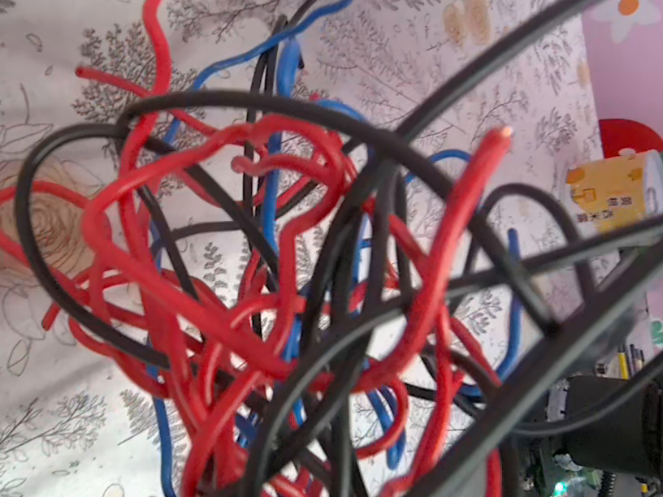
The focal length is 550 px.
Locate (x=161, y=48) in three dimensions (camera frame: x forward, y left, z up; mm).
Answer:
(182, 61, 65)

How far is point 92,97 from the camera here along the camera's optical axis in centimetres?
17.8

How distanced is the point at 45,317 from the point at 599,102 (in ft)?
2.185

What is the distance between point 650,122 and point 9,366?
26.86 inches

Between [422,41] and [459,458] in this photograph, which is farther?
[422,41]

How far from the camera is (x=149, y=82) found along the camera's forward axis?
0.196 m

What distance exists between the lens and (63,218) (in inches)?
6.58

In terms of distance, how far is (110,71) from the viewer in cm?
18.3

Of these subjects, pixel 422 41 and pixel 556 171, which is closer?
pixel 422 41

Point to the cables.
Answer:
(280, 307)

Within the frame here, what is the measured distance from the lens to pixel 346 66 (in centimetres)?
29.3

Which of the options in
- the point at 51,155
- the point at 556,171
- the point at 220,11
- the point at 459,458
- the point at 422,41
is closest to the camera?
the point at 459,458

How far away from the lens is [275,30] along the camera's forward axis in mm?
251

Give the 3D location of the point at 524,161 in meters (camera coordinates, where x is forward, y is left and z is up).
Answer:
(0.465, -0.146, 0.065)

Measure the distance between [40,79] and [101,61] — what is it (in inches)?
0.97

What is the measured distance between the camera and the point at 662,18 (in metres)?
0.626

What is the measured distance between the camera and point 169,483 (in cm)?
18.5

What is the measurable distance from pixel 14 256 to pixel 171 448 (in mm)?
82
